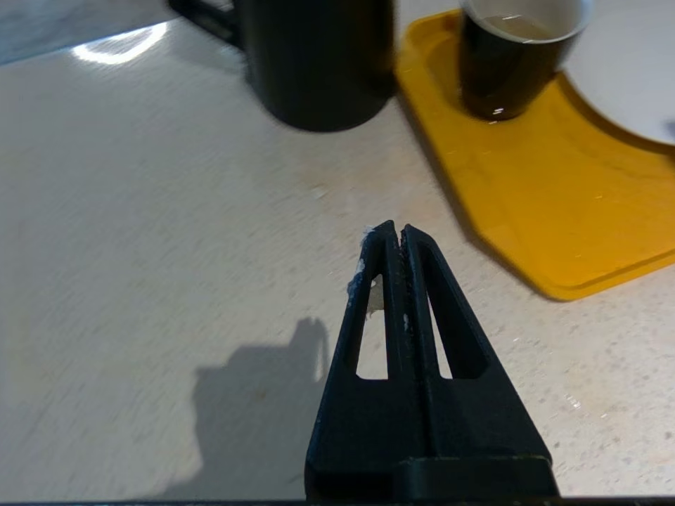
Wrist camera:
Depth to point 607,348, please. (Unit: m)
Somewhere near 0.313 meters.
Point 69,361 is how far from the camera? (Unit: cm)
32.9 centimeters, roughly.
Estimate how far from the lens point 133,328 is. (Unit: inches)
Point 133,328 sits about 13.3 inches away.
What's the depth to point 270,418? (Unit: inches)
The depth is 12.1 inches.
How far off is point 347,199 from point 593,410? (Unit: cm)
It comes to 23.3 centimeters.
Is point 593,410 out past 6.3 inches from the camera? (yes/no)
Yes
